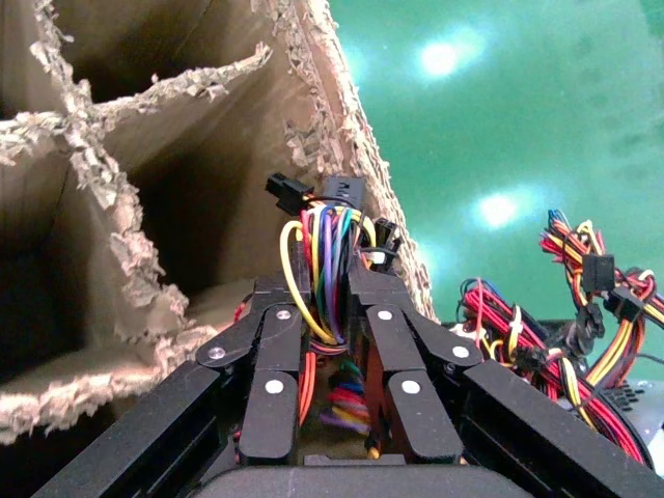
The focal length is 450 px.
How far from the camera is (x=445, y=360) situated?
0.325ft

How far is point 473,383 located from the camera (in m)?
0.093

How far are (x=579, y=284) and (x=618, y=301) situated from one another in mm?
22

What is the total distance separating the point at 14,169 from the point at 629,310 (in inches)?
12.40

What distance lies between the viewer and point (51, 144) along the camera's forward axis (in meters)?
0.151

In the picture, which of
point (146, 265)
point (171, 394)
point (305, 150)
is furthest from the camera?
point (305, 150)

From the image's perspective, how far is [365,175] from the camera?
0.200m

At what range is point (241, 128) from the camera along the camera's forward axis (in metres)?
0.252

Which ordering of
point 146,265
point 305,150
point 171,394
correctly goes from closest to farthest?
point 171,394
point 146,265
point 305,150

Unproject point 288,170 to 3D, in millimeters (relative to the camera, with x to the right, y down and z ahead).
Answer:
(-23, -40, 234)

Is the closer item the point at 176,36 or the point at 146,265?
the point at 146,265

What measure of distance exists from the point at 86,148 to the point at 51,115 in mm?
17

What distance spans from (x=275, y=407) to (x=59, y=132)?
0.129 meters

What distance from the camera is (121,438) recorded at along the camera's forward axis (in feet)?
0.241

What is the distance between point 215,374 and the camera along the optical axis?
0.091m

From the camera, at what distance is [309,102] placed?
0.209 meters

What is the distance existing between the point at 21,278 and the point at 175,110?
0.298 m

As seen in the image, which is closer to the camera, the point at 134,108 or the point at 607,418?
the point at 134,108

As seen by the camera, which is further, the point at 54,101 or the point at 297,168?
the point at 297,168

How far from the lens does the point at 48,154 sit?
0.155 m

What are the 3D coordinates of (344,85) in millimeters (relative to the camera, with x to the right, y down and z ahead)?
(5, -71, 199)

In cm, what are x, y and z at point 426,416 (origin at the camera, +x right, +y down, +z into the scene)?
(1.7, 3.0, 8.1)
